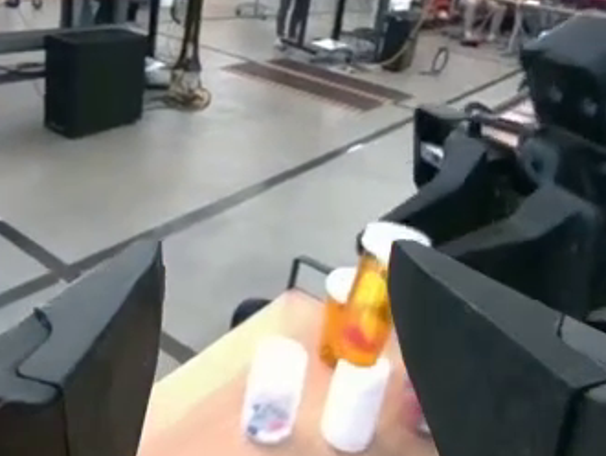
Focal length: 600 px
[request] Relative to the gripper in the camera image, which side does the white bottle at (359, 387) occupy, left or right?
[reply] right
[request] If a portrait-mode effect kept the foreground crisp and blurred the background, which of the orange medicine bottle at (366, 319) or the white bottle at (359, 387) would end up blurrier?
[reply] the white bottle
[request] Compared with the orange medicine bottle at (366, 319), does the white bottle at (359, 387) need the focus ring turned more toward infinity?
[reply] yes
